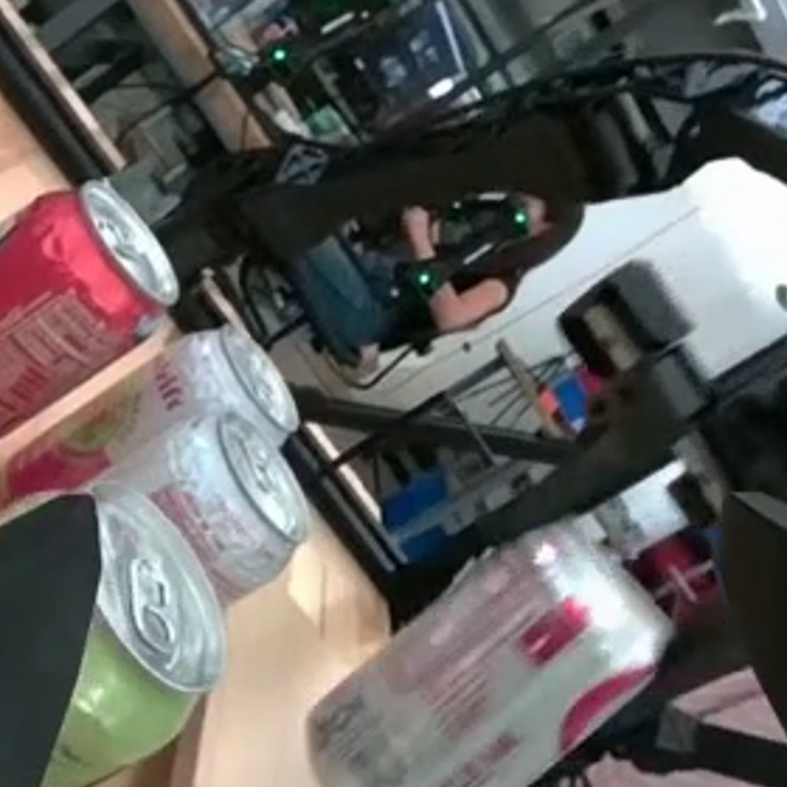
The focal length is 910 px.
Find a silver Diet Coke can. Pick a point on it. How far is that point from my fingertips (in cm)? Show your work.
Where the fingertips would meet: at (411, 537), depth: about 11.0 cm
Silver Diet Coke can: at (209, 467), depth: about 30.5 cm
Ahead = object depth - fingertip depth = 30.5 - 11.0 = 19.5 cm
Right of the fingertips: about -4.9 cm
Down from the fingertips: about 1.1 cm
Straight-line distance = sqrt(ahead^2 + right^2 + down^2) = sqrt(19.5^2 + (-4.9)^2 + 1.1^2) = 20.1 cm
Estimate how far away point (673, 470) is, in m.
0.34
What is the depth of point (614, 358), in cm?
34.8
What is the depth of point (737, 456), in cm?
32.0
